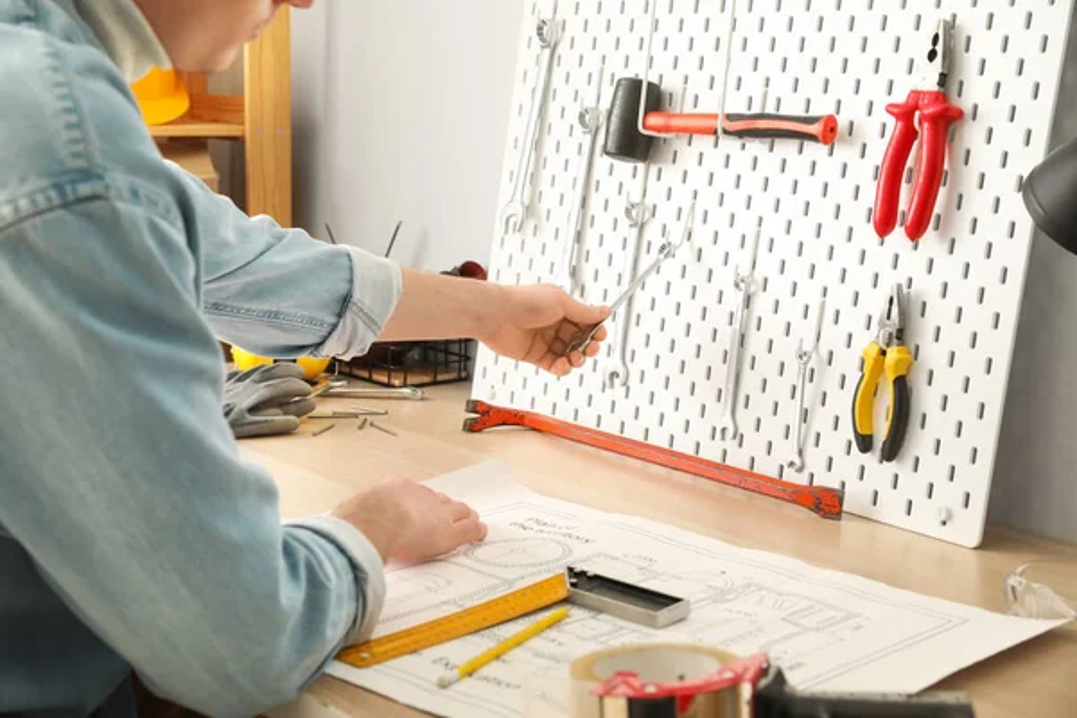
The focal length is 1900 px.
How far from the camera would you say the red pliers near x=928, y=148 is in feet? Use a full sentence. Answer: The red pliers near x=928, y=148 sits 5.7 feet from the camera.
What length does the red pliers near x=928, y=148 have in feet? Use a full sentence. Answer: The overall length of the red pliers near x=928, y=148 works out to 0.7 feet.
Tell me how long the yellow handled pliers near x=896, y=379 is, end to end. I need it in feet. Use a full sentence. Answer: In real life, the yellow handled pliers near x=896, y=379 is about 0.5 feet long.
